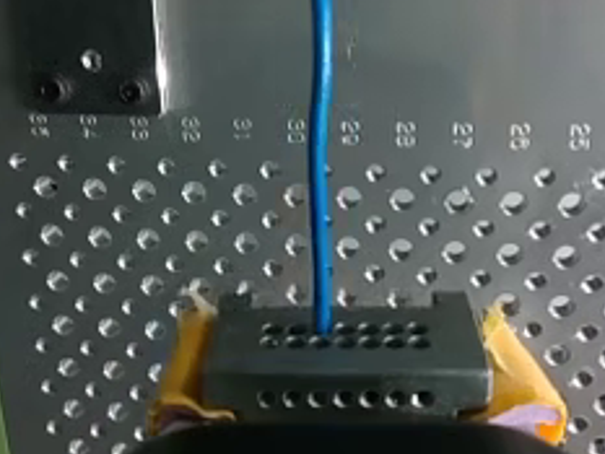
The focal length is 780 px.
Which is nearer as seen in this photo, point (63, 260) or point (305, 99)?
point (305, 99)

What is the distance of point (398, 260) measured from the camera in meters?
0.296

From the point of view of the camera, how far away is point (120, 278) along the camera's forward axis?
0.319 metres

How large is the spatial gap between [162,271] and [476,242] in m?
0.124

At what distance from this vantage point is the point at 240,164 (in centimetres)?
29.4

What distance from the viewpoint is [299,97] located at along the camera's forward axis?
281 millimetres

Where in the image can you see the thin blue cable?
(323, 92)

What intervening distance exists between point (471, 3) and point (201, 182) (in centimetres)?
11.8

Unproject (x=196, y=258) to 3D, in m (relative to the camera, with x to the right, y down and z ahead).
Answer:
(-0.042, 0.012, 0.310)

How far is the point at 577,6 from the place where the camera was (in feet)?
0.837

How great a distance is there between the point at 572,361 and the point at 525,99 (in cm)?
10.3

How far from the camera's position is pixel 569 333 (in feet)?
0.958

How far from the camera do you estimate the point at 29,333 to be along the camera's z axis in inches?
13.19

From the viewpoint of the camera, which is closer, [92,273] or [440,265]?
[440,265]

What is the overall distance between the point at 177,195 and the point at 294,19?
0.081 meters

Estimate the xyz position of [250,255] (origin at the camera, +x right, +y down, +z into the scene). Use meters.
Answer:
(-0.020, 0.011, 0.305)

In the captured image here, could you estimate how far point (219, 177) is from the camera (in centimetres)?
29.7
